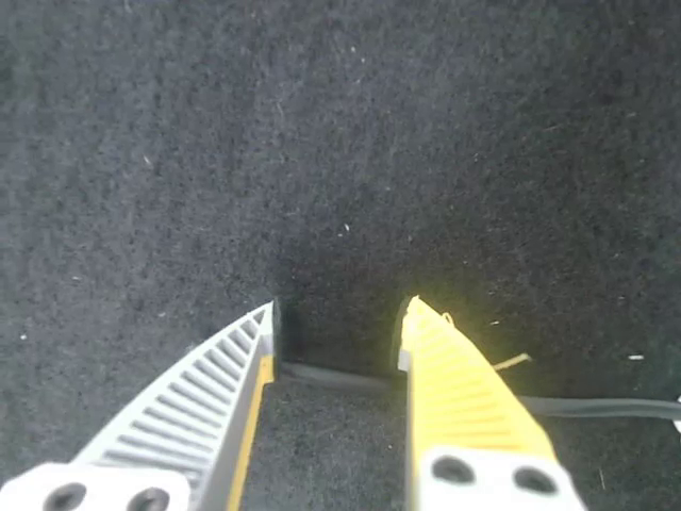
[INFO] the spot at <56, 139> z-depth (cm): 11
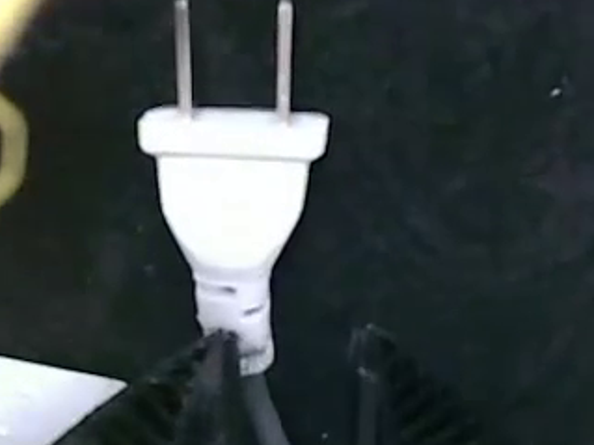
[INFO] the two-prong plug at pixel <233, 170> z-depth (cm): 11
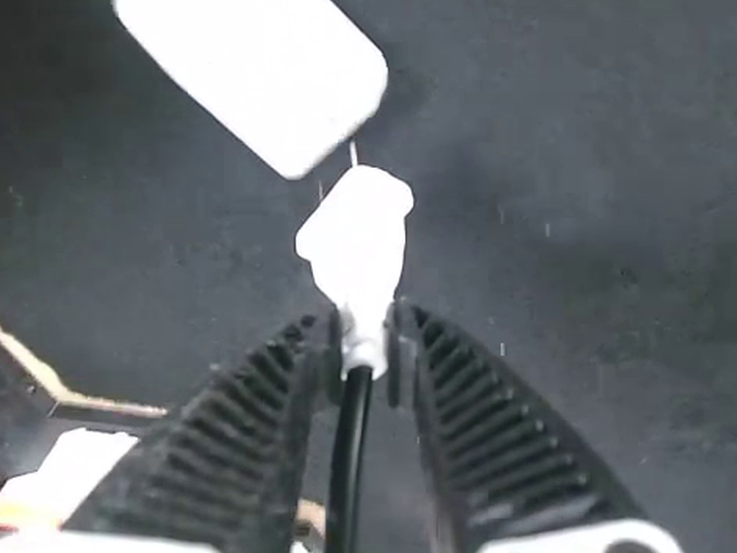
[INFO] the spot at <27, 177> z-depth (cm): 18
